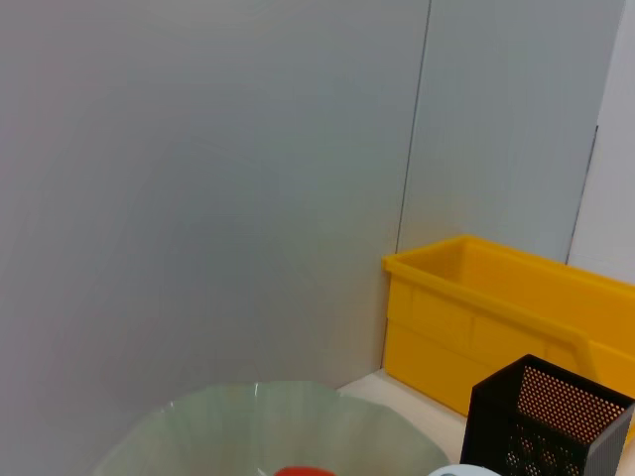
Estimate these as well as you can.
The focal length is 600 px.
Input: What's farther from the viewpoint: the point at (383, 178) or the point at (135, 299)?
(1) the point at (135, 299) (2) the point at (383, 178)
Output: (2)
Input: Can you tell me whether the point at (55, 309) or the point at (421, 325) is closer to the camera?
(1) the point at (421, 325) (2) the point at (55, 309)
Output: (2)
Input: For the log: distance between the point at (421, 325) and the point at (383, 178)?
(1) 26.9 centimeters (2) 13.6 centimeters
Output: (2)
